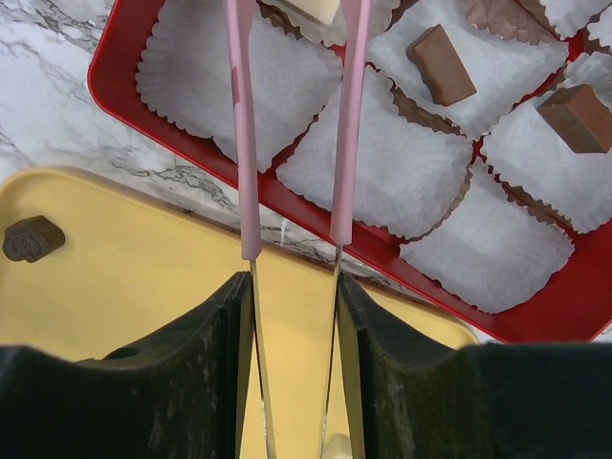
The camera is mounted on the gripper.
**For this image, determine the depth of the spot at column 547, row 152. Round it.**
8 in.

**What's the length of the vector from the spot at column 547, row 152 to the spot at column 161, row 119? Round it.**
8 in.

**Which one's further back, the spot at column 322, row 304 or the spot at column 513, row 152?**
The spot at column 322, row 304.

**Does the spot at column 230, row 425 fall at a range of less than 3 in from the camera? Reply YES or NO.**
NO.

